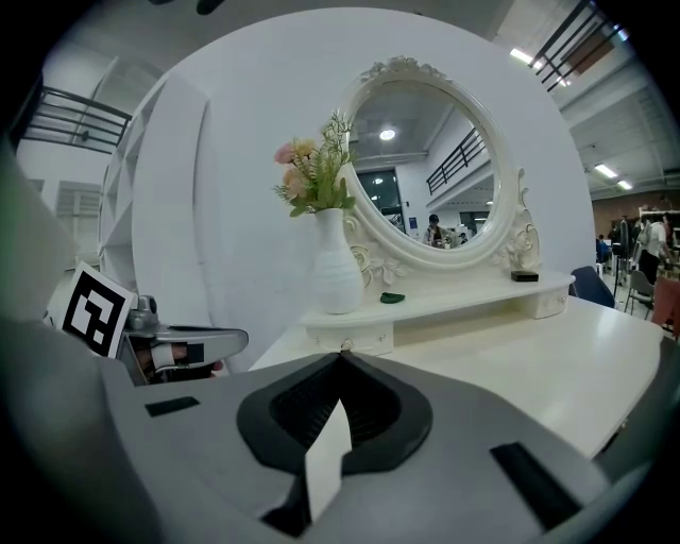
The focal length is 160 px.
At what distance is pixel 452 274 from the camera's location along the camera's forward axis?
0.358 m

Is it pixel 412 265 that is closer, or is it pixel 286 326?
pixel 412 265

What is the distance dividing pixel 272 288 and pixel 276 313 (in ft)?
0.270

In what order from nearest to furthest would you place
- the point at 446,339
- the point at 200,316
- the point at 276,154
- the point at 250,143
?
the point at 276,154 < the point at 446,339 < the point at 250,143 < the point at 200,316

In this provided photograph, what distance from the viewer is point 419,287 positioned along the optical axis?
372 millimetres

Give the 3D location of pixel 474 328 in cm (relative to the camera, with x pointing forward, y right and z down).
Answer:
(30.0, 31.1, 13.3)

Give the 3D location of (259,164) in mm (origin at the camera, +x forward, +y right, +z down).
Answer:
(424, -258, -344)

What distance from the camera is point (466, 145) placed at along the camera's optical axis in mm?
2377

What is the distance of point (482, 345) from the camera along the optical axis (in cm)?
23.6

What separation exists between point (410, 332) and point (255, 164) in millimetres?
667

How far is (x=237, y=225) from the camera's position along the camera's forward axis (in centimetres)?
46.3

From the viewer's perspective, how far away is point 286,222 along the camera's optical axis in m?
0.438

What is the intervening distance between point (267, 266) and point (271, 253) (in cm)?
4.2

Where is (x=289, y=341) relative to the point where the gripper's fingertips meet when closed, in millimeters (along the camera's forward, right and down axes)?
(290, -129, 132)

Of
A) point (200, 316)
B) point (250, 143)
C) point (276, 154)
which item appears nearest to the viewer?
point (276, 154)

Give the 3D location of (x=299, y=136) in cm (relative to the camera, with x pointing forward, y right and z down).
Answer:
(39.5, -12.7, -41.2)

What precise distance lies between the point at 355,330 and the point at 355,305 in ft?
0.155

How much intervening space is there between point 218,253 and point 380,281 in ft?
1.794

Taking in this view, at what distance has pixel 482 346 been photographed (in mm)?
233

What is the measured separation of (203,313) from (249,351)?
0.229 m

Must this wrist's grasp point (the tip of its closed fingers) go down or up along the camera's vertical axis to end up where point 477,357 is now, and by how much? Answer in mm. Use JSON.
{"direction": "down", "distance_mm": 99}

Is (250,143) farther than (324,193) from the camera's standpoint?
Yes

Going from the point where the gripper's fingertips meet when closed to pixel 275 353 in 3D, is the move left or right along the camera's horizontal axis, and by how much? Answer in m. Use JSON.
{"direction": "left", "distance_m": 0.148}

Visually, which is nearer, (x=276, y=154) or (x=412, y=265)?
(x=276, y=154)

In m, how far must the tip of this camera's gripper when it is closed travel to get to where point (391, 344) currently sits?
0.230

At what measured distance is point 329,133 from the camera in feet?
0.685

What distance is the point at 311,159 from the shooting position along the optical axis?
0.225m
